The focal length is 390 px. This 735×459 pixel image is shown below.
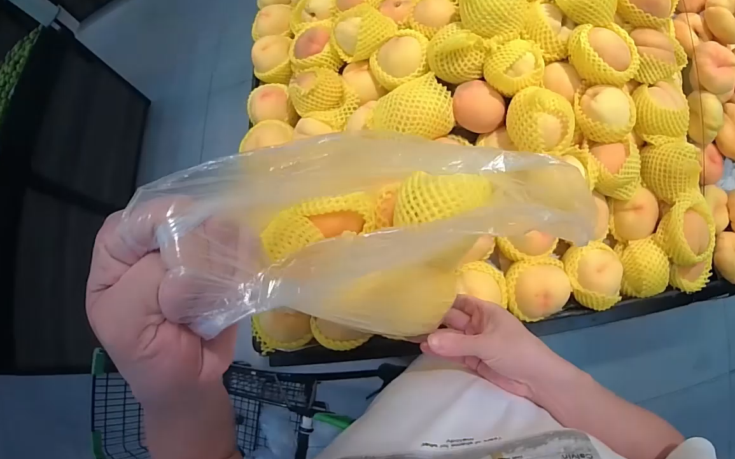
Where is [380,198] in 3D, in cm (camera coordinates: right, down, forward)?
(1.4, -3.2, 40.5)

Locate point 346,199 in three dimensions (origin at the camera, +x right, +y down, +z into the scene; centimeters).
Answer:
(-2.0, -2.7, 36.1)

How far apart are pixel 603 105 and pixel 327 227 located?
362 mm

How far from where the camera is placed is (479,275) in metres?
0.489

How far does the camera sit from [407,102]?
0.474 m

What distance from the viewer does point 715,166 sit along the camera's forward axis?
451mm

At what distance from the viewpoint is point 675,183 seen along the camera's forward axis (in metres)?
0.401

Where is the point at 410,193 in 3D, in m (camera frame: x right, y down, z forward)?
(0.037, -0.031, 0.340)

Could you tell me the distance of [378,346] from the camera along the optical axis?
0.694 m

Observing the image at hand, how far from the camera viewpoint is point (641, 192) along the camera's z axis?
44.1cm

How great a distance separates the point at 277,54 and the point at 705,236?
29.53 inches

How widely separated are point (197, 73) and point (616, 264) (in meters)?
2.021

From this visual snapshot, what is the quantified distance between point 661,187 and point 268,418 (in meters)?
1.101

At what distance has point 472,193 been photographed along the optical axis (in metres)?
0.329

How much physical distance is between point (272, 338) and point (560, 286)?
397 millimetres

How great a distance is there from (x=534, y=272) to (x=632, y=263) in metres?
0.151

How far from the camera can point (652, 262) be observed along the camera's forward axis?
43.0cm

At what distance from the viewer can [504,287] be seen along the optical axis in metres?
0.494
